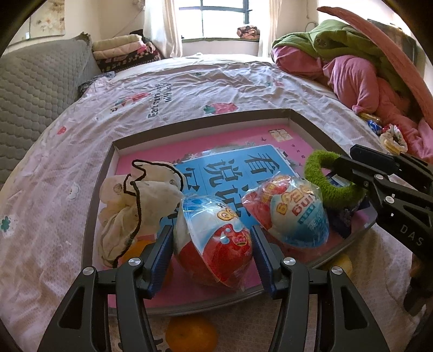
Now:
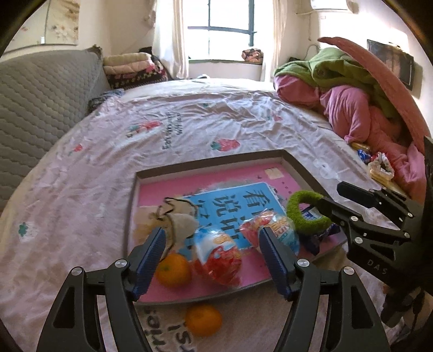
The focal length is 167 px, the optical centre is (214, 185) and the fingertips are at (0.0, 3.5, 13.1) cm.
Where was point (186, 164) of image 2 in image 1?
[172, 126]
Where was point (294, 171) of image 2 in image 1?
[305, 132]
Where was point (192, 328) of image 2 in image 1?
[174, 349]
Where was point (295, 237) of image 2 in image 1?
[324, 213]
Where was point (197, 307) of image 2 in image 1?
[183, 323]
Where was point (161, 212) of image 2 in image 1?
[128, 182]
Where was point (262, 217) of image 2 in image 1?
[274, 183]
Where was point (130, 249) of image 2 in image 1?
[97, 236]
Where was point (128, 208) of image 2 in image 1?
[98, 183]
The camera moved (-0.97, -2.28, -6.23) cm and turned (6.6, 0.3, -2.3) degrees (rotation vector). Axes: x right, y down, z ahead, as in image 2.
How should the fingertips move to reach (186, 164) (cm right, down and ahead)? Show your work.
In image 1: (172, 126)
Lens distortion: too large to triangulate
Estimated depth ≈ 30.3 cm
Right of the camera = (x − centre x) × depth / focal length = (186 − 214) × 30.3 / 167 = -5.1 cm
Down from the camera = (y − centre y) × depth / focal length = (164 − 185) × 30.3 / 167 = -3.8 cm
Offset = (right, down, depth) − fingertips = (-5.1, -3.8, 30.3) − (0.0, 3.5, 13.1) = (-5.1, -7.3, 17.2) cm
Would the fingertips close on that exact spot? no
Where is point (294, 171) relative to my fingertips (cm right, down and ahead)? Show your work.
In image 1: (305, 132)
Lens distortion: too large to triangulate
Estimated depth ≈ 30.4 cm
Right of the camera ≈ 15.9 cm
Down from the camera ≈ -2.9 cm
Offset = (right, down, depth) − fingertips = (15.9, -2.9, 30.4) − (0.0, 3.5, 13.1) = (15.9, -6.4, 17.3) cm
Would the fingertips close on that exact spot? no
